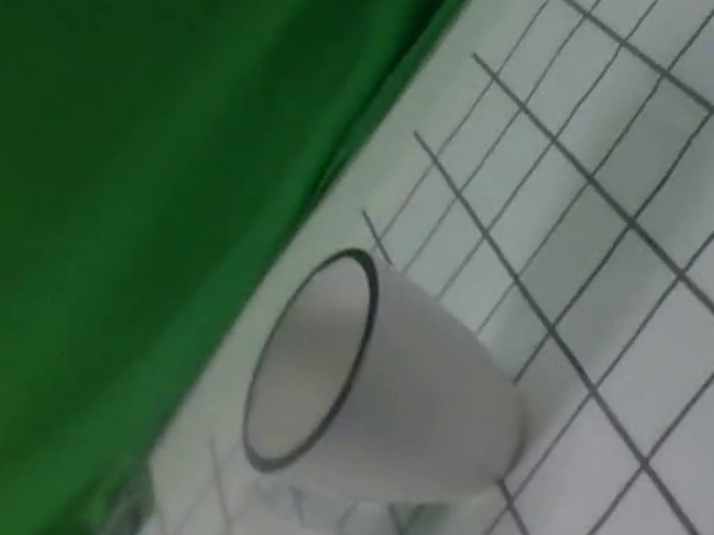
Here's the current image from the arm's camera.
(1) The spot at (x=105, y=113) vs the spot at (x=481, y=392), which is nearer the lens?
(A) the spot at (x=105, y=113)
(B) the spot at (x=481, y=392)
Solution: (B)
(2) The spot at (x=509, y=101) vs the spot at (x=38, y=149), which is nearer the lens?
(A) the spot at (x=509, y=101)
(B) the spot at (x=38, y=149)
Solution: (A)
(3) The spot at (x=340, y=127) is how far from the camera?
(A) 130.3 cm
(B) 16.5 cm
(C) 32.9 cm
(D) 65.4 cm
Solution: (D)
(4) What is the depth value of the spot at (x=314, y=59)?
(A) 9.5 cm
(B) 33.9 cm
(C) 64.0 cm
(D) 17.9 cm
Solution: (C)
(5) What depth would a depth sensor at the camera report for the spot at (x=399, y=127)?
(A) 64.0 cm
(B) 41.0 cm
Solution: (A)
